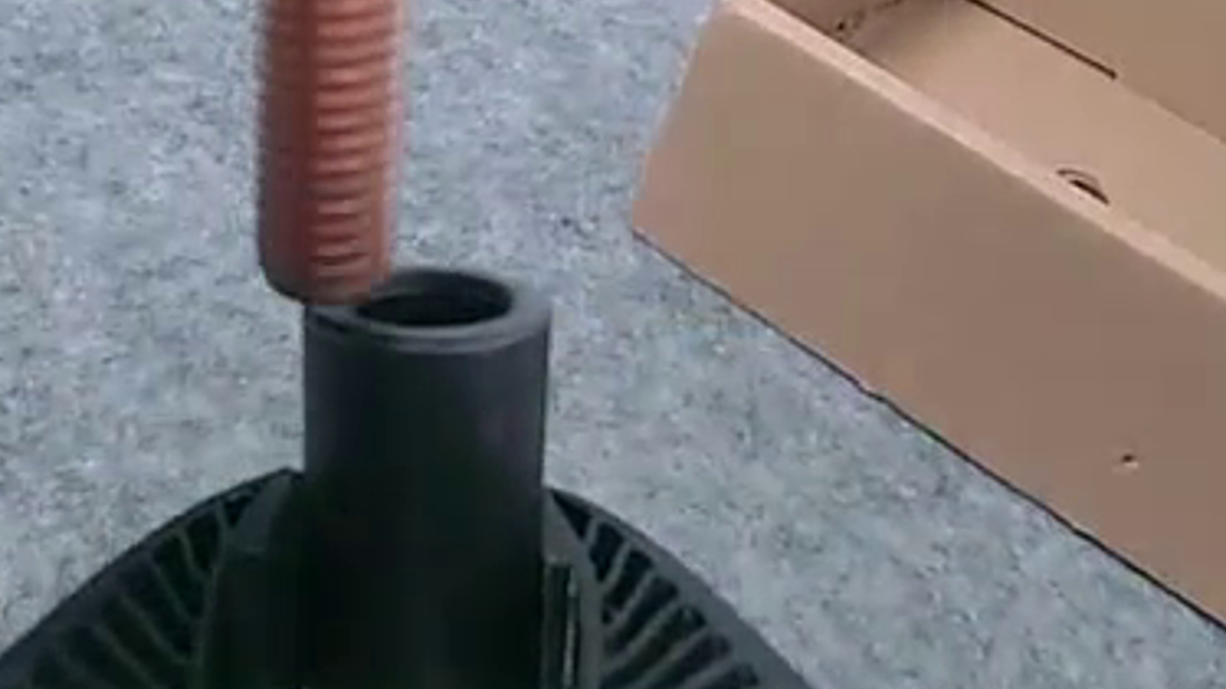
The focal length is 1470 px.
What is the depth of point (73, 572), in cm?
24.9
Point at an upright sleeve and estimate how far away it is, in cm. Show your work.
Position in the image: (421, 516)
Endpoints: (303, 518), (542, 518)
Size in the image = 542 - 303 = 239 px
Real size: about 2.0 cm
Depth = focal length * real size / size in the image = 1470 * 2.0 / 239 = 12.3 cm
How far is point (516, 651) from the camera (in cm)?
12.4
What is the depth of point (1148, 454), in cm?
29.4
